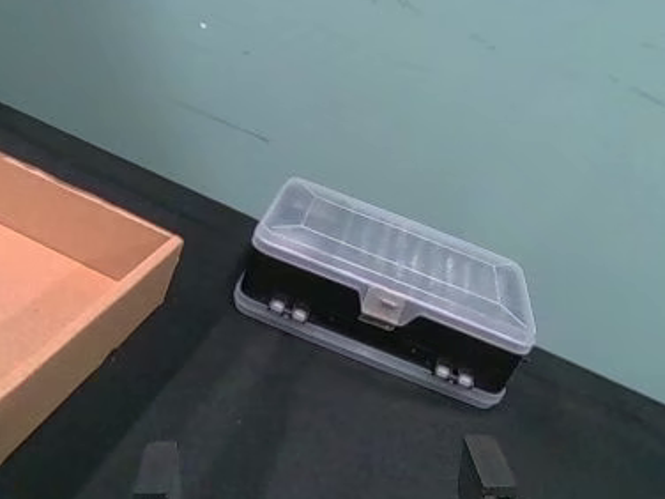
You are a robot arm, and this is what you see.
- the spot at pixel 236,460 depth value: 291 millimeters
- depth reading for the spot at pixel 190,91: 740 millimeters
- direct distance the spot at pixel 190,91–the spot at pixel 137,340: 467 millimeters
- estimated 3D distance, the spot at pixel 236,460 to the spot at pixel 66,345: 88 millimeters
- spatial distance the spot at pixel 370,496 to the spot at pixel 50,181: 219 millimeters
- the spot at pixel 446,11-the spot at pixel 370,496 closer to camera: The spot at pixel 370,496
